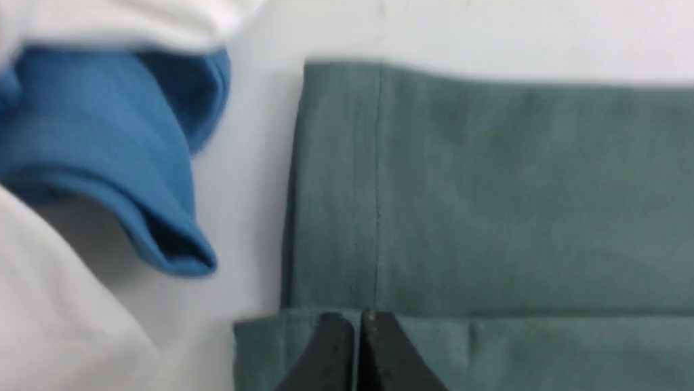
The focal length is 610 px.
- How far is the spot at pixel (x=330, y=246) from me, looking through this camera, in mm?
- Depth: 156 millimeters.
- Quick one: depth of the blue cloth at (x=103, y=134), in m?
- Its depth is about 0.133 meters.
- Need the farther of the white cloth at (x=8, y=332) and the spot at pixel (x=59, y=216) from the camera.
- The more distant is the spot at pixel (x=59, y=216).
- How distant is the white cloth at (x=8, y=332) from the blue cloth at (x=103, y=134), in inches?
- It's about 1.8 inches.
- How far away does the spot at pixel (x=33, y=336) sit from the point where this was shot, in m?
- It's roughly 0.126 meters from the lens.
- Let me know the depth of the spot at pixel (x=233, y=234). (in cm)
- It's 16.1 centimeters away.
